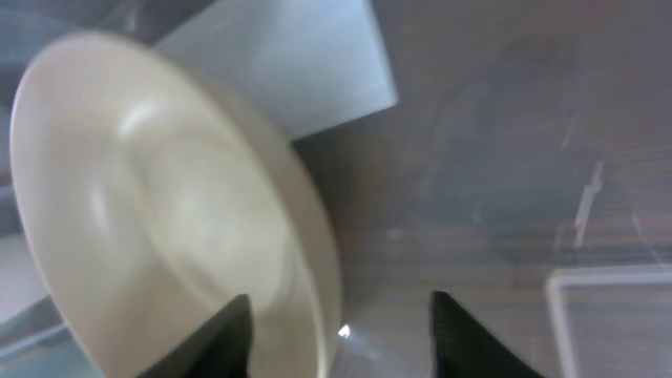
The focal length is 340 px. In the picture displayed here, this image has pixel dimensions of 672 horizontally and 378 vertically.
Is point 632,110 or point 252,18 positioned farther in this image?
point 252,18

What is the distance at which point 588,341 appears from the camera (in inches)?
5.10

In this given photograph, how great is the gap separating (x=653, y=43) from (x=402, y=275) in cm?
11.9

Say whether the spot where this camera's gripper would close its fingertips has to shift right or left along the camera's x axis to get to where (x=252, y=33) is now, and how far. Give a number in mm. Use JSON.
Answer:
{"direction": "left", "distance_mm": 37}

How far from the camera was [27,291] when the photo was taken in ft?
0.948

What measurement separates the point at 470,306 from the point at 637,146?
0.084 meters

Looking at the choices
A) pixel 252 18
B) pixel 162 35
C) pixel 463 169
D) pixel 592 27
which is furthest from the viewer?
pixel 162 35

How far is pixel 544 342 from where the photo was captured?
13.7cm

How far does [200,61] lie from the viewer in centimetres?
17.5

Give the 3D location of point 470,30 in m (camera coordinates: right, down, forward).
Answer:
(0.048, -0.055, 0.118)

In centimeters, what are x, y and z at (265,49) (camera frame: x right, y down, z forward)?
(-3.1, -6.3, 15.6)

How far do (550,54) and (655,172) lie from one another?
5.0cm

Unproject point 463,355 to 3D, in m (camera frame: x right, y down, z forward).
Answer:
(0.025, 0.033, 0.066)

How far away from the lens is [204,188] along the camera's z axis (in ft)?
0.623

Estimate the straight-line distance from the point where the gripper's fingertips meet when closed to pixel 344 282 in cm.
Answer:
8.0

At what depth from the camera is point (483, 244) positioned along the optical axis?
13.7cm

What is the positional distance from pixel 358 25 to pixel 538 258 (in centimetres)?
11.4

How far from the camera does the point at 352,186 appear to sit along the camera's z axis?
0.156m

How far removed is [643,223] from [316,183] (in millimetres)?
123

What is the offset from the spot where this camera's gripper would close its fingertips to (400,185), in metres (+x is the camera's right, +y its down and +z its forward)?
(0.029, -0.036, 0.051)

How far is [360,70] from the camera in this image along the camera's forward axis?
0.457 feet

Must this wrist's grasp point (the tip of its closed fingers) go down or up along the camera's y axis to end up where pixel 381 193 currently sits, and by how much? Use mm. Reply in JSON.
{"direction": "up", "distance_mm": 32}

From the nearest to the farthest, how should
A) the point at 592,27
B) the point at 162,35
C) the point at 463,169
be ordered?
the point at 592,27, the point at 463,169, the point at 162,35

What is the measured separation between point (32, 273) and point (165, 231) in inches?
6.79

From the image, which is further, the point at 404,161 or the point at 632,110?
the point at 404,161

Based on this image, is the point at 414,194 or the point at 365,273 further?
the point at 365,273

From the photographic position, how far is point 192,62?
0.177 meters
